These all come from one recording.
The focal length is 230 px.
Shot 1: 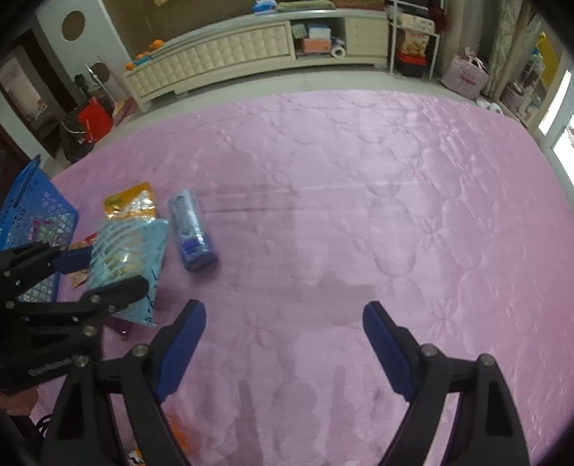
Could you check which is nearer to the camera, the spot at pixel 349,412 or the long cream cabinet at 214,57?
It's the spot at pixel 349,412.
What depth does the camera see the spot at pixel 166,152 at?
It's roughly 271mm from the lens.
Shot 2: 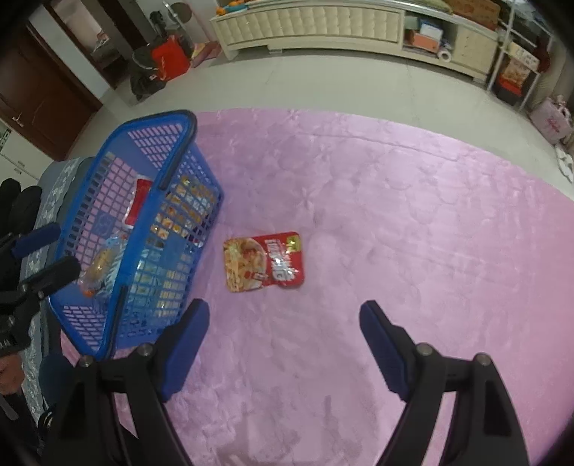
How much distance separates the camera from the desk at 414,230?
Close to 228mm.
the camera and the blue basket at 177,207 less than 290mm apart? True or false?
true
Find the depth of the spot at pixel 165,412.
Close to 44mm.
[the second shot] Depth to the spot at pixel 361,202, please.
About 252mm.
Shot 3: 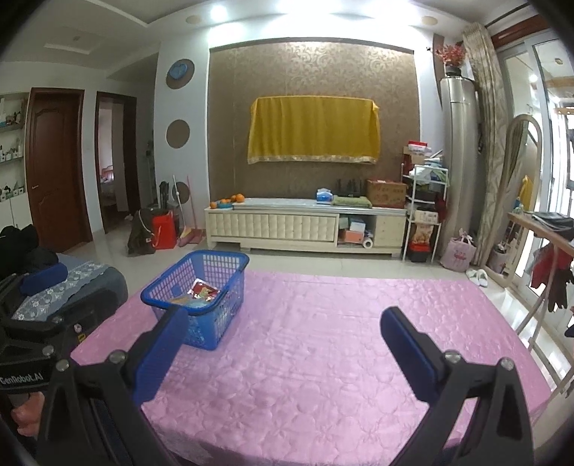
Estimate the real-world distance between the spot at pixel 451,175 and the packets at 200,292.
The distance is about 1970mm.
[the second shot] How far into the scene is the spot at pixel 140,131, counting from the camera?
Approximately 229mm.
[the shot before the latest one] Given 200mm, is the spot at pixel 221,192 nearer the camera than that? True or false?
false
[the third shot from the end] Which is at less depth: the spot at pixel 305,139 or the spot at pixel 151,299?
Going with the spot at pixel 151,299.
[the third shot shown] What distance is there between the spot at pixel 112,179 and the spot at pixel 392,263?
Close to 4555mm.
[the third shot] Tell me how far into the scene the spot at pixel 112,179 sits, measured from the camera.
Depth: 3289mm.
